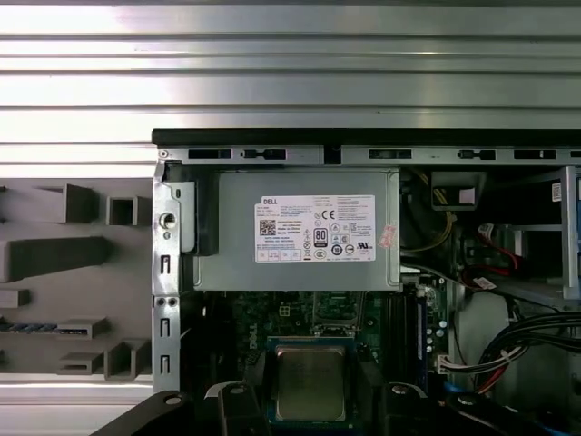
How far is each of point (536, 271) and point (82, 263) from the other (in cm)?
40.4

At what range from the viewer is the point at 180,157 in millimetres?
223

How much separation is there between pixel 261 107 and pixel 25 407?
0.412 metres

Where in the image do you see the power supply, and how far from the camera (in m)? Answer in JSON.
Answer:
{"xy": [309, 232], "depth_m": 0.232}

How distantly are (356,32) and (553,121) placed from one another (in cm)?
23.9

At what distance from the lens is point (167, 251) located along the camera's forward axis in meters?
0.218

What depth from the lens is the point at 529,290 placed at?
10.35 inches

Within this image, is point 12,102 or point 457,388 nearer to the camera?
point 457,388

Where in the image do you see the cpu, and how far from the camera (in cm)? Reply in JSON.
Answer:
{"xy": [309, 382], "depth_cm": 14.9}

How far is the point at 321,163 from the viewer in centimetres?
22.3

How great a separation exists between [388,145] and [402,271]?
0.194 m

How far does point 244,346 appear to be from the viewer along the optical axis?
0.370m

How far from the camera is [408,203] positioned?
38.4cm

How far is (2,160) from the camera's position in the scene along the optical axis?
0.391m

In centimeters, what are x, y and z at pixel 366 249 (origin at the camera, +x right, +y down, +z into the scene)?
(4.9, 1.7, 23.2)

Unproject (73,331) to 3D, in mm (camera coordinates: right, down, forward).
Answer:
(-218, 109, 358)

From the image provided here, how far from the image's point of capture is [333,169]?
231mm
